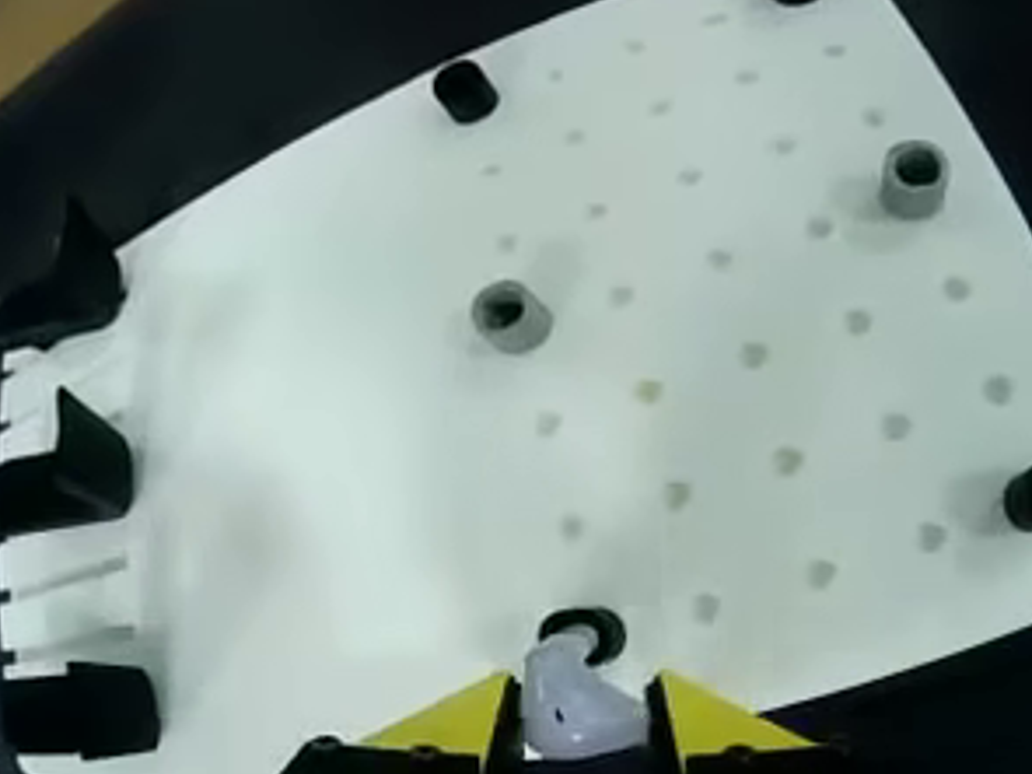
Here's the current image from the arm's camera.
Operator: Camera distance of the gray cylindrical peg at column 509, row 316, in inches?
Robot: 5.4
